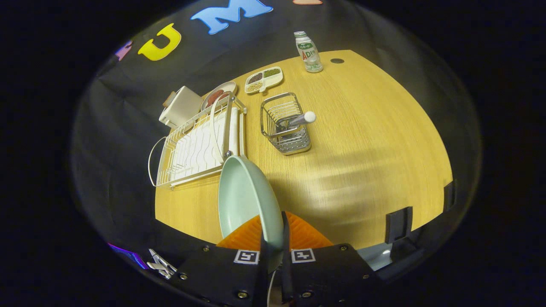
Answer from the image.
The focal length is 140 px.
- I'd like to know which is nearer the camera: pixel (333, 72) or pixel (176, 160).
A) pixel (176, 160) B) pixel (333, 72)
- B
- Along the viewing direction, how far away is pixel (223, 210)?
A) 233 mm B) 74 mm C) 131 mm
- A
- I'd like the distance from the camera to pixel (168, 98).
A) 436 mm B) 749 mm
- A
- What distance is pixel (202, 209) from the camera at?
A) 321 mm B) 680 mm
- A
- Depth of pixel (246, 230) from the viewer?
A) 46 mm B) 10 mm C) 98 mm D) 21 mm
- C
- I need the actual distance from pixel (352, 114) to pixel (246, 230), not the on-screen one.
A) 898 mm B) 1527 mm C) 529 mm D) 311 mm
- D
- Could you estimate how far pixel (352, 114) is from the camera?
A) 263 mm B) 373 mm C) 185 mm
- A
